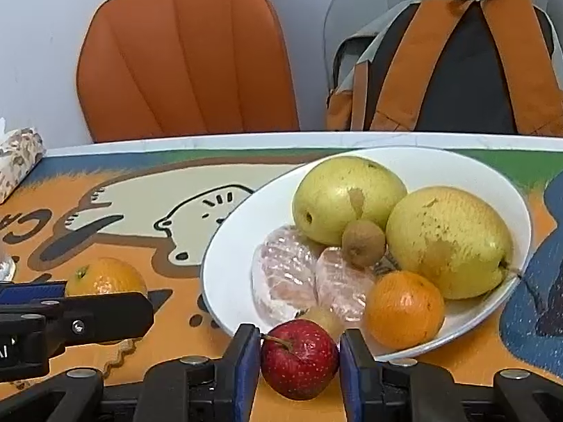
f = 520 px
<question>The thin stem seen at x=286, y=345 is fixed in place; which horizontal direction should the shallow white bowl seen at x=497, y=186 be shifted to reach it?</question>
<answer>left</answer>
<question>For grasp planning: is the width of the small brown kiwi-like fruit seen at x=363, y=242 more than 1 cm? Answer yes or no.</question>
<answer>yes</answer>
<question>Which side of the image would the small orange mandarin seen at x=404, y=309 move toward on its way to the shallow white bowl seen at x=497, y=186, the left or the right?</question>
<answer>right</answer>
<question>Judging by depth from the camera, is the thin stem seen at x=286, y=345 farther or closer than the small brown kiwi-like fruit seen at x=363, y=242?</question>
<answer>closer</answer>
<question>The small brown kiwi-like fruit seen at x=363, y=242 stays where it is. Does the shallow white bowl seen at x=497, y=186 need to be moved left or right to reach it?</question>
<answer>left</answer>
